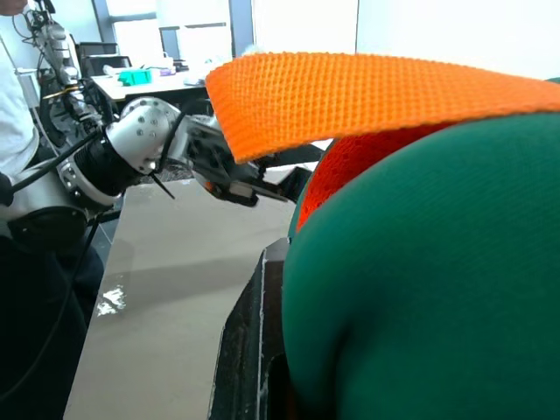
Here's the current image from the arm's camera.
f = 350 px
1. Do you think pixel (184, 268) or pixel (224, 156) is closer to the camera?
Pixel (224, 156)
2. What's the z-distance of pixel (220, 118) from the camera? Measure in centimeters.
6.8 centimetres
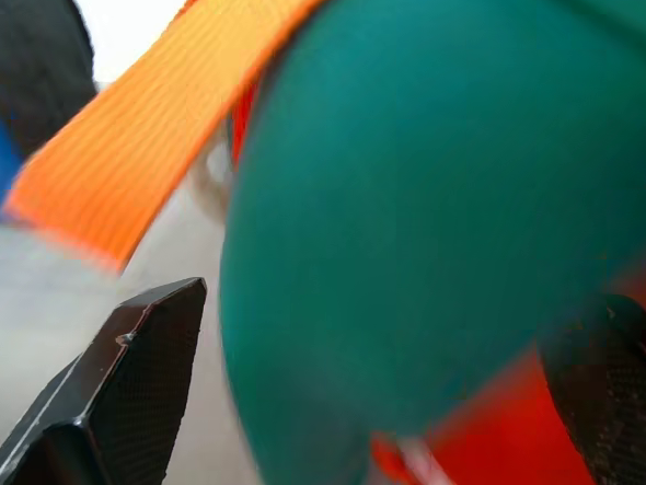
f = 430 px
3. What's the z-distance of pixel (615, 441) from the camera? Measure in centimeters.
7.3 centimetres
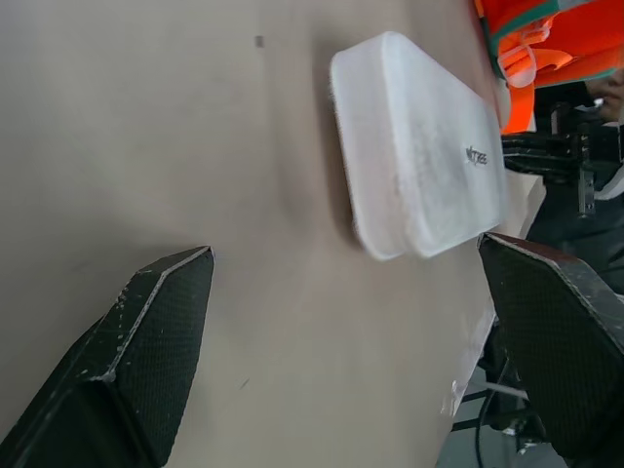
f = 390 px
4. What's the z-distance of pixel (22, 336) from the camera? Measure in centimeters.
7.0 centimetres
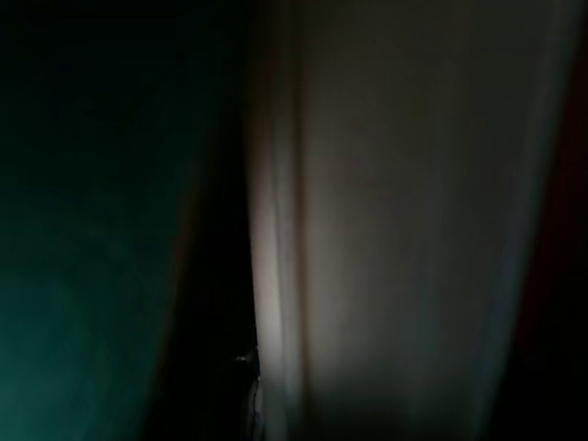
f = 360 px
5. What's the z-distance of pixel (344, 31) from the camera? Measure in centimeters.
5.4 centimetres
